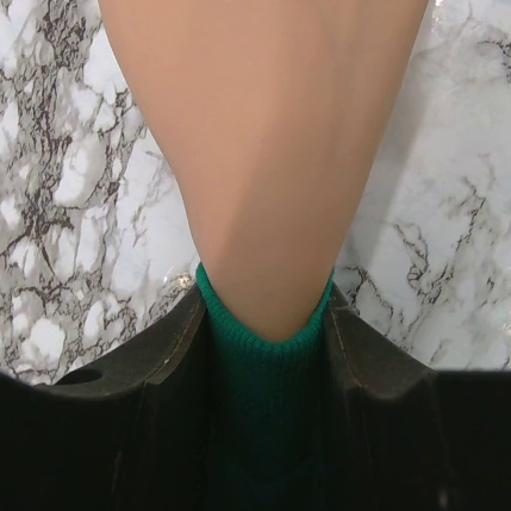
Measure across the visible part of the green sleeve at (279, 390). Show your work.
True size ≈ 2.7 cm
Edges: (212, 387), (319, 392)
Size in the image = √((319 - 212)² + (392 - 387)²) = 107 px
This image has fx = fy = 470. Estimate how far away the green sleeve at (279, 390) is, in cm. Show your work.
Depth = focal length × true size / size in the image = 470 × 2.7 / 107 = 11.9 cm
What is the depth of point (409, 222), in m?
0.19
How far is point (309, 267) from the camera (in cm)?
11.5
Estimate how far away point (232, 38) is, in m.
0.10
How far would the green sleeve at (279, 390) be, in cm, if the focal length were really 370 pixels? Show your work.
Depth = focal length × true size / size in the image = 370 × 2.7 / 107 = 9.3 cm
